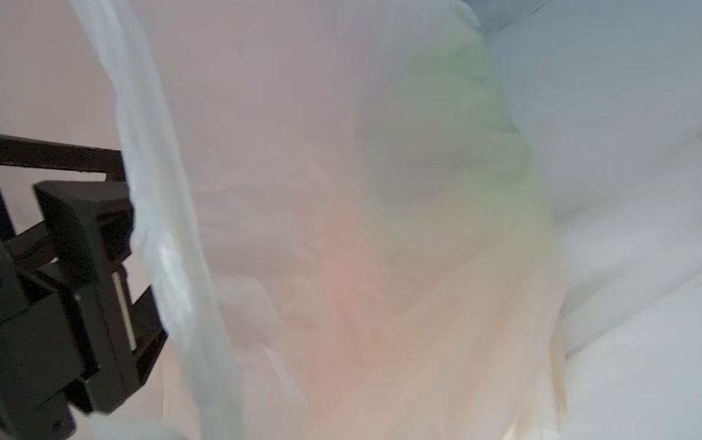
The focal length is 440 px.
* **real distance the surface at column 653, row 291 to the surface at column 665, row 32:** 0.136 m
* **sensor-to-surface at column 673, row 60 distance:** 0.230 m
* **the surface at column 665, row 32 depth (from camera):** 0.233 m
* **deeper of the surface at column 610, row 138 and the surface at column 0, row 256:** the surface at column 610, row 138
